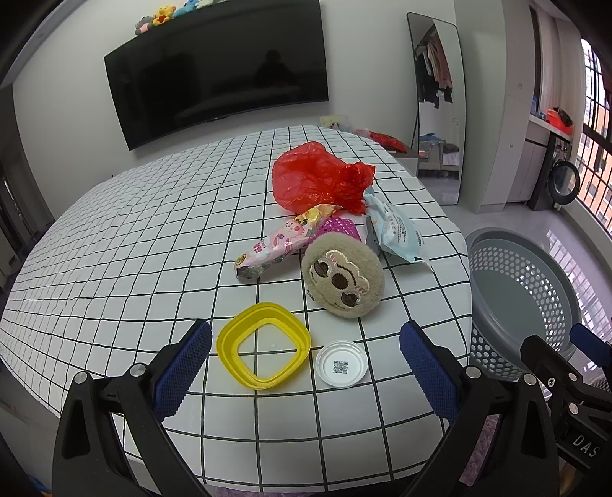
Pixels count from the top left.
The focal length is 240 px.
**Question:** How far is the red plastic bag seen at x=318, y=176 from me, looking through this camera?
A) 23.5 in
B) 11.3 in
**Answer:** B

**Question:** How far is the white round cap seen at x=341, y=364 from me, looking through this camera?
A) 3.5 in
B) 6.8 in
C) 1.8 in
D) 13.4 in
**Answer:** B

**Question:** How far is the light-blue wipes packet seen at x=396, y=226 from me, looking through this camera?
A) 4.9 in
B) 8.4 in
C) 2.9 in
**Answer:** B

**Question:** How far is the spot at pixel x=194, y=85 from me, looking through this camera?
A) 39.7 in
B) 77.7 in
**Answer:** A

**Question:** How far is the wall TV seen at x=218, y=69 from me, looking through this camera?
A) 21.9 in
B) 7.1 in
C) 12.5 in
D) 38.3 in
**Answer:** D

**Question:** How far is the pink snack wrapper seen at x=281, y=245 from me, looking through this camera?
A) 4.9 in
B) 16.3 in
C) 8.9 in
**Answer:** C

